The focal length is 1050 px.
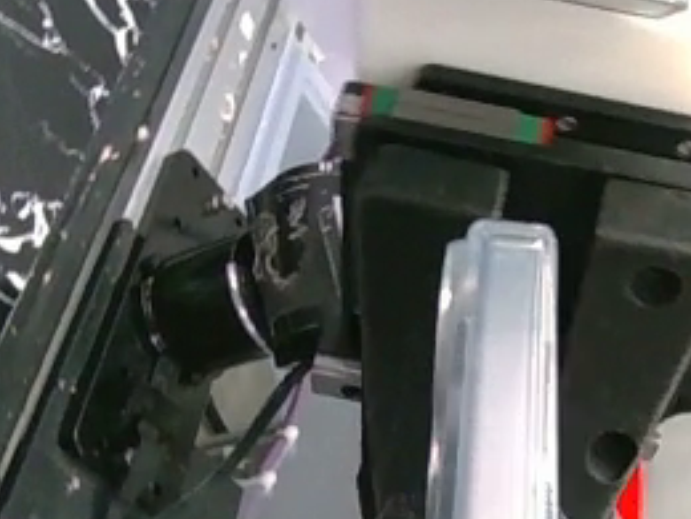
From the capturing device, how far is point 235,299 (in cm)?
49.2

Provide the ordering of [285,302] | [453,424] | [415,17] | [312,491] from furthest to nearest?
[312,491], [285,302], [415,17], [453,424]

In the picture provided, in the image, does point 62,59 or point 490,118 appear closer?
point 490,118

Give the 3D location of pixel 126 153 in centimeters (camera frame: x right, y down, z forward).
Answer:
(-11.0, -5.3, 56.6)

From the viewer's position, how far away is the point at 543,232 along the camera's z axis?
12.6 cm

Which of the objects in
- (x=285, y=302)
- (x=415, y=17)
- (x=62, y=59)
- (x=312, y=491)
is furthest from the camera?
(x=312, y=491)

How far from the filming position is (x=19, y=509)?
43.6cm

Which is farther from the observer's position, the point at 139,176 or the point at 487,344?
the point at 139,176

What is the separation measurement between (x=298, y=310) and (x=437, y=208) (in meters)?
0.308

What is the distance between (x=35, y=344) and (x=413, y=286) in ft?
1.114

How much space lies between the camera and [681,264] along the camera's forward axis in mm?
151

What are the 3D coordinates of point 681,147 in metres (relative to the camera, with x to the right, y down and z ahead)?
(0.054, -0.018, 0.165)

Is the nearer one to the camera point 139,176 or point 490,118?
point 490,118

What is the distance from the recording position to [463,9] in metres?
0.159

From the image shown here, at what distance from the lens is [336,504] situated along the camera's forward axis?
24.84 inches

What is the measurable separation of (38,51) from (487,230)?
443mm

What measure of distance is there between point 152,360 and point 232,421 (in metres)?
0.066

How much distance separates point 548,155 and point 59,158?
1.298 feet

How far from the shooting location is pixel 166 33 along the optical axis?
63.1cm

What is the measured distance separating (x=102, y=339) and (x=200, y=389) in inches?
2.50

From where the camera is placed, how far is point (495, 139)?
0.161 m

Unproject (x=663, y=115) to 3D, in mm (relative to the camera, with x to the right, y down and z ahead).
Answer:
(50, -23, 163)

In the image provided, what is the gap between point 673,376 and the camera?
0.163m
